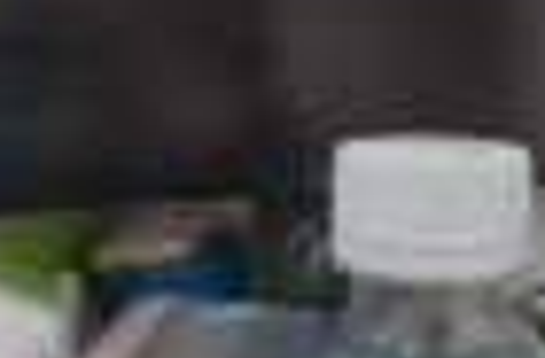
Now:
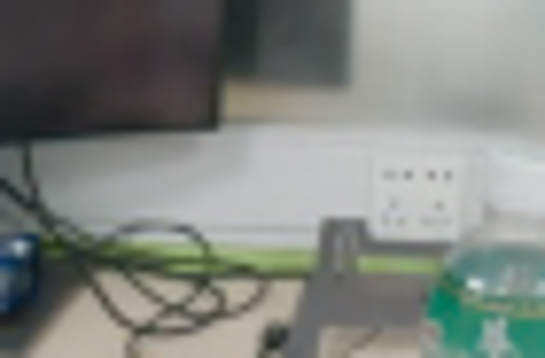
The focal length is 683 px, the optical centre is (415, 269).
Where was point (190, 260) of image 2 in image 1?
out of view
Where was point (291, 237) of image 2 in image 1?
out of view
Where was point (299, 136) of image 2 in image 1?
out of view
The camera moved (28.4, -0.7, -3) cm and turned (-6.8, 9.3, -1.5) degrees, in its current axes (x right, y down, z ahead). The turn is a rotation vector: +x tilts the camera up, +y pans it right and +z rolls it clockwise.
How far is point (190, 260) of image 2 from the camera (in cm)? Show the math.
Same point in image 1: out of view, so can't triangulate
Depth by eye: about 62.6 cm
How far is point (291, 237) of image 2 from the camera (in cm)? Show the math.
Same point in image 1: out of view, so can't triangulate
Depth by eye: about 64.1 cm
